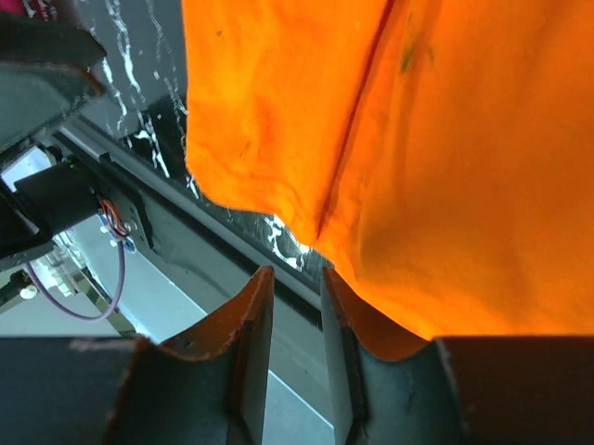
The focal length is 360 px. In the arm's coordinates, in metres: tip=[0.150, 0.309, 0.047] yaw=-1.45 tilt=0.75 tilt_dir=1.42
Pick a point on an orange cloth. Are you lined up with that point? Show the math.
Orange cloth: pixel (415, 134)
Where the gripper would land if it went straight down: (339, 238)
Gap right in the image ≈ 0.026 m
Gap up in the image ≈ 0.059 m
Image right, in the arm's axes = (cos(yaw), sin(yaw)) = (cos(-1.45), sin(-1.45)) = (0.121, -0.993)
Image up, in the arm's axes = (-sin(yaw), cos(yaw)) = (0.993, 0.121)
Move = gap right × image right + gap up × image up = 0.026 × (0.121, -0.993) + 0.059 × (0.993, 0.121) = (0.062, -0.019) m
Target = tip + move = (0.150, 0.309) + (0.062, -0.019) = (0.212, 0.290) m
Length of the move = √(0.062² + (-0.019)²) = 0.065 m
Lined up (within 0.02 m)? 0.065 ≥ 0.02, so no
